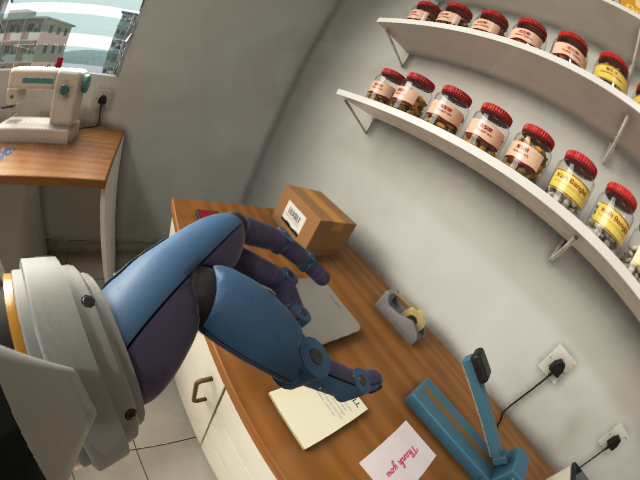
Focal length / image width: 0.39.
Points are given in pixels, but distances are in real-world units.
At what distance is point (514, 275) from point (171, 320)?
705 mm

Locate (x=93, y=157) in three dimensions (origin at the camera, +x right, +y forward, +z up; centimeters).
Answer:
(-75.2, 55.8, 27.4)

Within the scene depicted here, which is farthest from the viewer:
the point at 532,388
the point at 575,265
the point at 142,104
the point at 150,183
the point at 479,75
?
the point at 150,183

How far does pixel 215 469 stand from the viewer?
514 millimetres

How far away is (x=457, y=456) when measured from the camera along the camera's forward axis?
0.969 feet

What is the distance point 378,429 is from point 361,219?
0.677 m

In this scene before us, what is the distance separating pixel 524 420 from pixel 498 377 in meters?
0.180

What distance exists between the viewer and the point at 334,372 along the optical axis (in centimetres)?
10.8

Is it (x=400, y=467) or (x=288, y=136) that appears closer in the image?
(x=400, y=467)

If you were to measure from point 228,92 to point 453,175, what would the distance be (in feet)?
3.601

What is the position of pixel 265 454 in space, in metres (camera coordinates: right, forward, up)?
(-0.071, 0.238, -0.281)

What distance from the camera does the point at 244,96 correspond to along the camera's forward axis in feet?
3.665

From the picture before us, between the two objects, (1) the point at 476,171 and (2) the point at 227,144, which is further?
(2) the point at 227,144

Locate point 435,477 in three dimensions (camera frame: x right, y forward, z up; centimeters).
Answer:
(19.9, 25.9, -41.0)

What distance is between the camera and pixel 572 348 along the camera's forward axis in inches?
14.01

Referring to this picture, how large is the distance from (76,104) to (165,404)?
119.3 cm

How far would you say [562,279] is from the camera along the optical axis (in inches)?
15.94

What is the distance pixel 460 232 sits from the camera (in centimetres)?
62.3

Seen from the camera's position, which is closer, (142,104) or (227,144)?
(142,104)

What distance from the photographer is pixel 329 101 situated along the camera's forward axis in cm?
100.9

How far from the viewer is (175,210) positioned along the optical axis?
1.890 ft

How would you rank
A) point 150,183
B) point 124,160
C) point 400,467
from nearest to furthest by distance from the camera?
1. point 400,467
2. point 124,160
3. point 150,183

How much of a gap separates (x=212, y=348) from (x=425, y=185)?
0.693 meters
